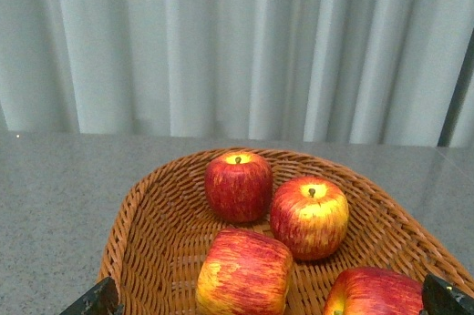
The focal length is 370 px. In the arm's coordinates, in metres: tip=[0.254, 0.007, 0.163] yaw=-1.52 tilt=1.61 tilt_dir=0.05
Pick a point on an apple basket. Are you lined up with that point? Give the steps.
Apple basket: pixel (136, 236)
Going straight down, the gripper lands: below the picture
Error right in the picture ≈ -0.081 m
Error up in the picture ≈ 0.170 m
Picture right, in the arm's axes = (cos(yaw), sin(yaw)) = (cos(-1.52), sin(-1.52)) = (0.051, -0.999)
Picture up, in the arm's axes = (-sin(yaw), cos(yaw)) = (0.999, 0.051)
Move = error right × picture right + error up × picture up = -0.081 × (0.051, -0.999) + 0.170 × (0.999, 0.051) = (0.166, 0.090) m
New position = tip + move = (0.254, 0.007) + (0.166, 0.090) = (0.420, 0.097) m
Distance to move = √(0.166² + 0.090²) = 0.189 m
Lined up (within 0.02 m)? 0.189 ≥ 0.02, so no
